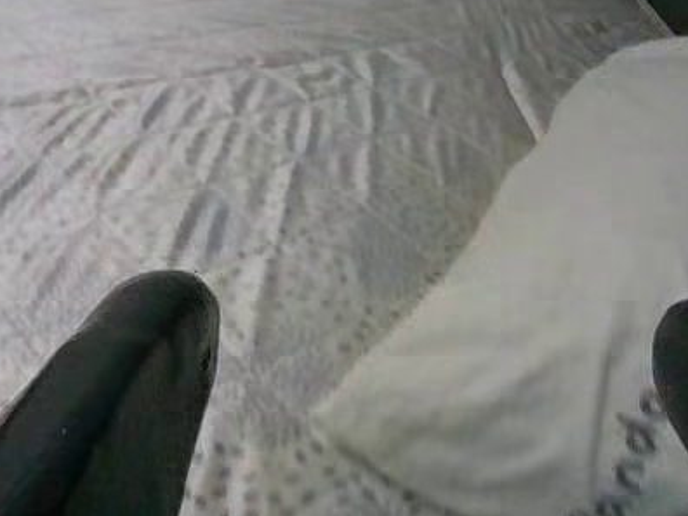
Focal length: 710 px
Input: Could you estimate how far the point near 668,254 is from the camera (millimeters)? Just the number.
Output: 368
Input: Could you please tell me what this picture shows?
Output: A plain white piece of fabric with some dark lettering lies on a wrinkled, pale, spotted cloth, with two dark gripper fingers in the foreground.
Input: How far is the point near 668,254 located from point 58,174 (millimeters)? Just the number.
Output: 471
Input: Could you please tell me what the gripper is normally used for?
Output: Grasping and picking up objects.
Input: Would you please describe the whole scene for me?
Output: A pale, wrinkled cloth with small dark spots covers most of the view. A smoother white fabric item with dark lettering rests on it at the right. The dark tips of a gripper reach in at the lower left and the right edge.
